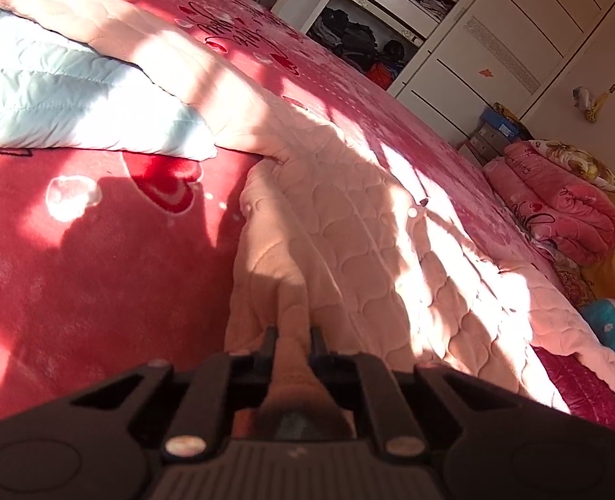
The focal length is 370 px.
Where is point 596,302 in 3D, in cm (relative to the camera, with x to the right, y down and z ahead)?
(75.5, 13.5, 75.2)

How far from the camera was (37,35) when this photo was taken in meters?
0.213

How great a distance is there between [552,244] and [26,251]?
141.7 cm

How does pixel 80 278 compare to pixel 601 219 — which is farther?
pixel 601 219

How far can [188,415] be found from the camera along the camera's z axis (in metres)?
0.069

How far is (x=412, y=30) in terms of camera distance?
80.06 inches

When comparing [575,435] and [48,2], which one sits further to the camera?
[48,2]

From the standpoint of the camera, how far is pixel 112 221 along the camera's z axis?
0.227 m

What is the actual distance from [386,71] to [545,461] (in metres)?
2.520

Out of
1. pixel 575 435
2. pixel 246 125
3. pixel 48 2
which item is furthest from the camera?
pixel 246 125

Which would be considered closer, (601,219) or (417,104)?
(601,219)

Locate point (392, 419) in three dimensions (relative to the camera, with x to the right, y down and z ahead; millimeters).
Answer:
(17, 34, 69)

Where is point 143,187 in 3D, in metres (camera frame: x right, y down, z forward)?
(-0.125, -0.048, 0.265)

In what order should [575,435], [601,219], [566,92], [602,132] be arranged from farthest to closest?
[566,92], [602,132], [601,219], [575,435]

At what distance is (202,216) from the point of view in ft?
0.934

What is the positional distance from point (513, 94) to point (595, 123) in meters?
0.688

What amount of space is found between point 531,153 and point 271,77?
1.261 metres

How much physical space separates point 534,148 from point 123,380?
5.579 ft

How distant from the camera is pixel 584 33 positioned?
1.711 m

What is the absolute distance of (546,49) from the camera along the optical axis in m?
1.862

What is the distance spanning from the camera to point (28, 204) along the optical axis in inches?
7.50

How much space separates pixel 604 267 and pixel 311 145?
1401 millimetres

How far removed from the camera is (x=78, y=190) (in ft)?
0.734
